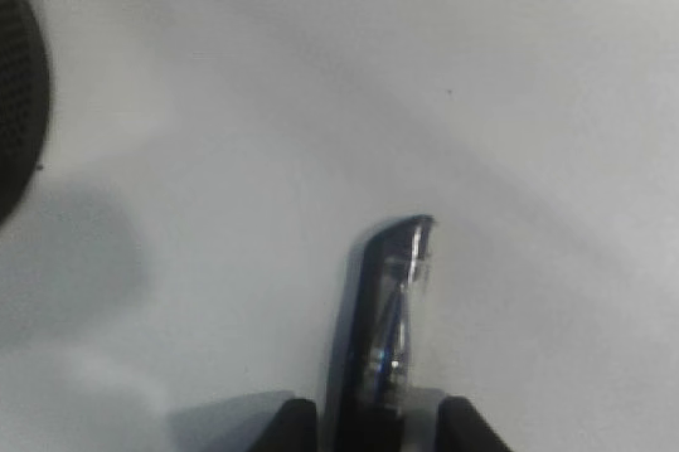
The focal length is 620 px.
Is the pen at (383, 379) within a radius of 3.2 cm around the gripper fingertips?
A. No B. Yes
B
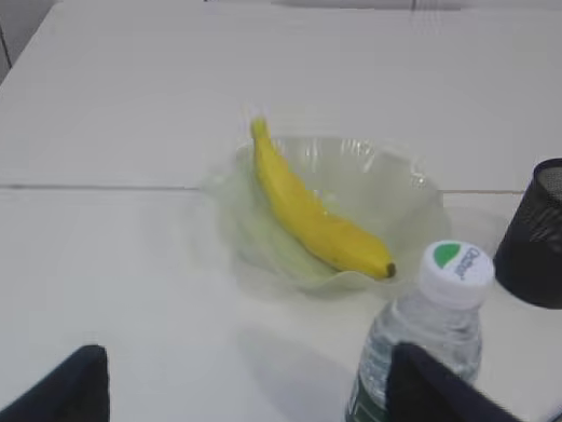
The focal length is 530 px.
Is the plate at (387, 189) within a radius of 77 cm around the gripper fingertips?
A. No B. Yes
B
